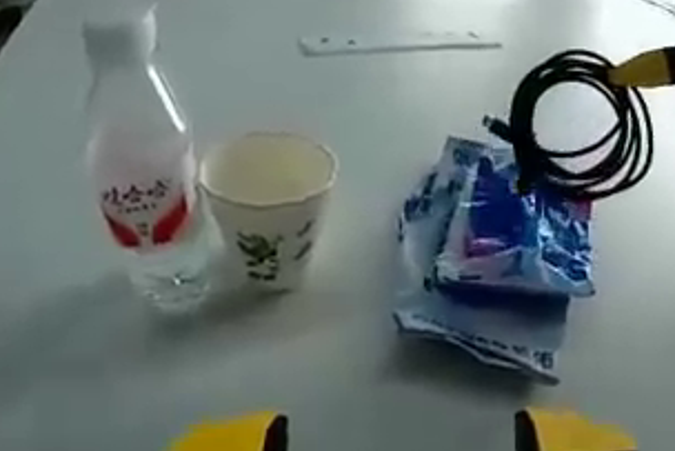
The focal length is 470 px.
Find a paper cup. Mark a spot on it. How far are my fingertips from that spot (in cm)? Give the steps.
Where the fingertips would meet: pixel (392, 392), depth ~ 12.4 cm
Paper cup: pixel (267, 183), depth ~ 27.1 cm
Ahead = object depth - fingertip depth = 27.1 - 12.4 = 14.7 cm
Right of the fingertips ~ -7.7 cm
Down from the fingertips ~ -6.8 cm
Straight-line distance = sqrt(ahead**2 + right**2 + down**2) = sqrt(14.7**2 + (-7.7)**2 + (-6.8)**2) = 17.9 cm
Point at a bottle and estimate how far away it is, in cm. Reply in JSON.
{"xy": [138, 136], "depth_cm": 17.7}
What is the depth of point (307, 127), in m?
0.413
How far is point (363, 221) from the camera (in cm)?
33.7
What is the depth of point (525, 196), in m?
0.327
